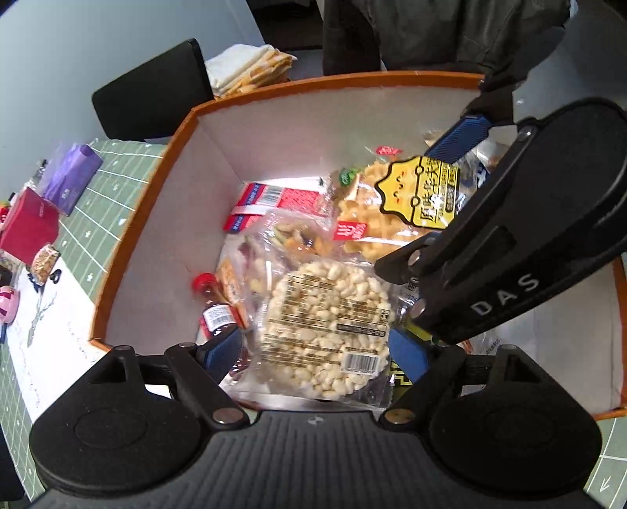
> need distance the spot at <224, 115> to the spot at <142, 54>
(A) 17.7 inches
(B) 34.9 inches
(B) 34.9 inches
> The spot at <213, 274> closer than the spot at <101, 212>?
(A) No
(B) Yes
(B) Yes
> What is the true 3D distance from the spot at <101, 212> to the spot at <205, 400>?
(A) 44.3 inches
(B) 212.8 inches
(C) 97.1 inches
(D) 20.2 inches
(D) 20.2 inches
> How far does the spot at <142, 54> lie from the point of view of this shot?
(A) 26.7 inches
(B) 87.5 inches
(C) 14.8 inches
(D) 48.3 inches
(A) 26.7 inches
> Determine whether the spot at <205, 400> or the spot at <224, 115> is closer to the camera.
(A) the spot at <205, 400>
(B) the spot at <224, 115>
(A) the spot at <205, 400>
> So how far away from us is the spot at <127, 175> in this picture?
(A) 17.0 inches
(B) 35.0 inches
(A) 17.0 inches
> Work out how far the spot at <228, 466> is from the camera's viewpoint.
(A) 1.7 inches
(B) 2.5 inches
(A) 1.7 inches
